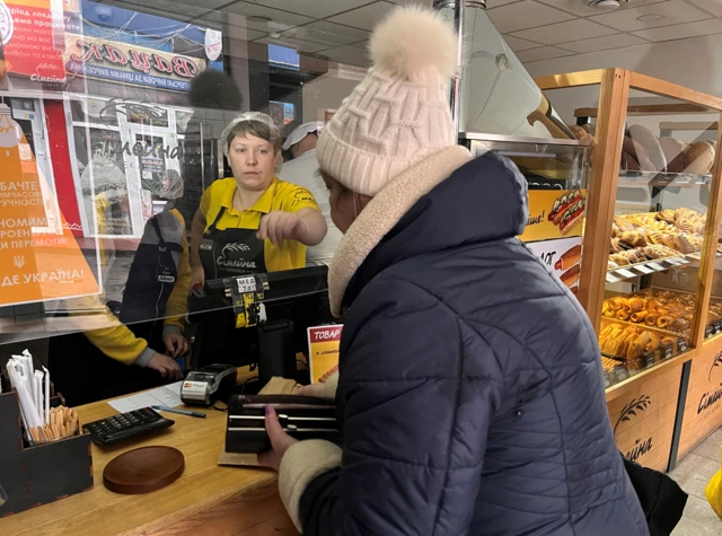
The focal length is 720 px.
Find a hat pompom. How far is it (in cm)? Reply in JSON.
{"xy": [414, 43], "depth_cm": 119.6}
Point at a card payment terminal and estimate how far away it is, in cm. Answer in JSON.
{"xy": [208, 385], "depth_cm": 157.0}
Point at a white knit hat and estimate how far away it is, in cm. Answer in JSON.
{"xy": [394, 103], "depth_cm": 120.1}
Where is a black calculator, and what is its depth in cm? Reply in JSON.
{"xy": [126, 425], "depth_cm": 141.8}
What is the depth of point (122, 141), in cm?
157.5
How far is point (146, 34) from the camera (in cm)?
156.0
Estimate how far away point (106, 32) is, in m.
1.51
